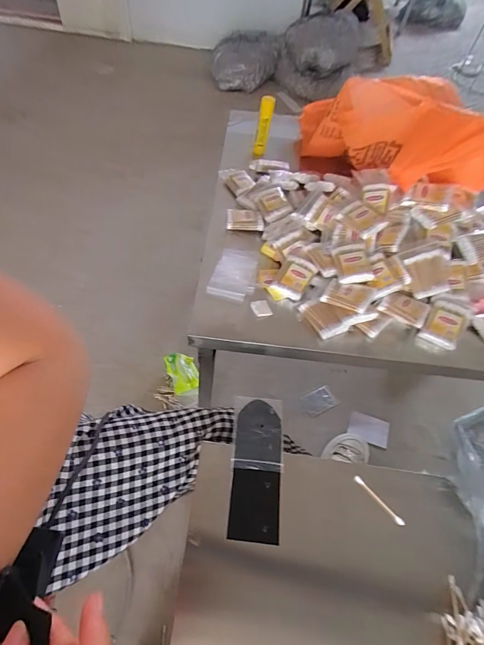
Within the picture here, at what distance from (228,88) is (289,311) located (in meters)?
2.35

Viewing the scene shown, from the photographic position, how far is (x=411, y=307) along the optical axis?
2.031 ft

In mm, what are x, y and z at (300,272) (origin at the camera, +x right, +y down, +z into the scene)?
(99, -80, 648)

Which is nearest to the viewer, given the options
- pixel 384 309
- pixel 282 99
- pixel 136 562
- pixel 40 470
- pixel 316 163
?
pixel 40 470

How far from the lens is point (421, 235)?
68.1 centimetres

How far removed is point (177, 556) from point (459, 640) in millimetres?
583

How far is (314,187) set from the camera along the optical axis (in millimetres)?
769

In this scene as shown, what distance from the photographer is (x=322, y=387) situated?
1.09 metres

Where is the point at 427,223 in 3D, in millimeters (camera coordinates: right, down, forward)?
(320, -165, 679)

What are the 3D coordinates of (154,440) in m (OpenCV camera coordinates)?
(-0.116, 0.159, 0.435)

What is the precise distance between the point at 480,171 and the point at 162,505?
76.6 centimetres

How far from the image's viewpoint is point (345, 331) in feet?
1.99

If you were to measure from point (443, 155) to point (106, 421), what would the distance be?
2.258 ft

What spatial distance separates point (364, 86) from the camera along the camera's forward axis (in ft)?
2.44

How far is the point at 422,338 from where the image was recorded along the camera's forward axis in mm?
615

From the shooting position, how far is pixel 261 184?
810mm

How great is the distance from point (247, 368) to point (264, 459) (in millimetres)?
638

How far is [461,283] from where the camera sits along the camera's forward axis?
0.66m

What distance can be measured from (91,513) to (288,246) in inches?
21.31

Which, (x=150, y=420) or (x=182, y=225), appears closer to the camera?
(x=150, y=420)

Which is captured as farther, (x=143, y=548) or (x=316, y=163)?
(x=316, y=163)

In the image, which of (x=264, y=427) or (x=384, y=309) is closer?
(x=264, y=427)

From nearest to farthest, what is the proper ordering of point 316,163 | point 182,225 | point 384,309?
point 384,309 → point 316,163 → point 182,225
